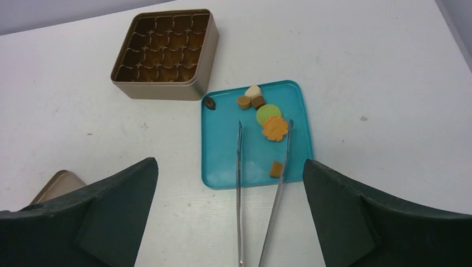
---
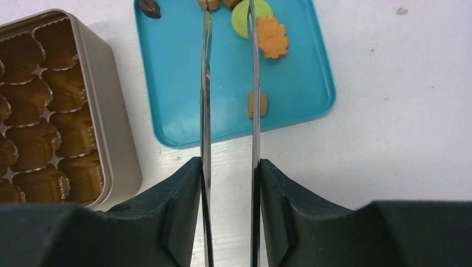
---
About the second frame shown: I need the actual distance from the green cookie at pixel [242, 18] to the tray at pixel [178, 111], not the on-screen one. 12 cm.
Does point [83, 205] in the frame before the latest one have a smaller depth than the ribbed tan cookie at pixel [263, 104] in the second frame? Yes.
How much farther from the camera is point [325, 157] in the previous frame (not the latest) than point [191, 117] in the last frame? 13 cm.
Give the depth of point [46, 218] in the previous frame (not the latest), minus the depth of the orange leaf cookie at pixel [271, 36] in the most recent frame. -18 cm.
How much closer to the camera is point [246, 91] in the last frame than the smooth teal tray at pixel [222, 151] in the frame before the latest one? 17 cm.
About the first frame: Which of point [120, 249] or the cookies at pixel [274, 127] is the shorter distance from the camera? Point [120, 249].
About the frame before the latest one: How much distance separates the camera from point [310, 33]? 49 cm.
